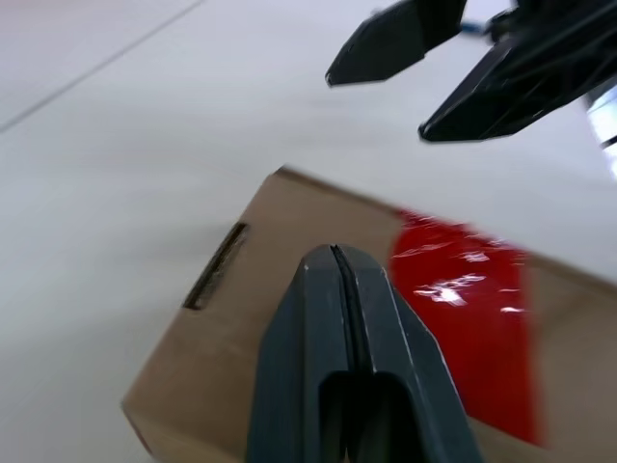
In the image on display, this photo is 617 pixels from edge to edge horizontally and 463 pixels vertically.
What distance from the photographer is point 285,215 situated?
12.4 centimetres

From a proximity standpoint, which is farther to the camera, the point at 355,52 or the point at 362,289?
the point at 355,52

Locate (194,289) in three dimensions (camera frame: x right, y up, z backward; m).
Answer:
(-0.031, -0.015, -0.103)

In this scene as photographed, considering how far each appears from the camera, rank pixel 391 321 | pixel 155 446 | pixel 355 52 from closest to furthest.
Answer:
pixel 391 321 → pixel 155 446 → pixel 355 52

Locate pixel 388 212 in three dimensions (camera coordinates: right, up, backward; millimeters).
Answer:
(27, 7, -126)

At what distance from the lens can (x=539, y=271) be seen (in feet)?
0.383

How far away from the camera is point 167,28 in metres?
0.365

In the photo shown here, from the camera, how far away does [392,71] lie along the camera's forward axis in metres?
0.177

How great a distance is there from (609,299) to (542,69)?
0.071 m

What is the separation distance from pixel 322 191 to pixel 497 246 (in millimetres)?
60

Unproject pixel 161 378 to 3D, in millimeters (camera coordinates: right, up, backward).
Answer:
(-32, -32, -83)

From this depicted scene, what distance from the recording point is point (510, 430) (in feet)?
0.277

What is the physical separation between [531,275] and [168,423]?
0.354 feet

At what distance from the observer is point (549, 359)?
0.099 m

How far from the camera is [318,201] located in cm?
13.0

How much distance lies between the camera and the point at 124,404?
79 mm

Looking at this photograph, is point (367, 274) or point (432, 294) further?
point (432, 294)

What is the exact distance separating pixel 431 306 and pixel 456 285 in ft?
0.039

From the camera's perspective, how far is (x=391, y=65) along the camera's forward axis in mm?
174

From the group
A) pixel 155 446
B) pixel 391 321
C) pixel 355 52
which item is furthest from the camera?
pixel 355 52

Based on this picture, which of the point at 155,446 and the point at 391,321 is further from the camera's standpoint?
the point at 155,446

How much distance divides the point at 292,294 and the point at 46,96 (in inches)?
11.41
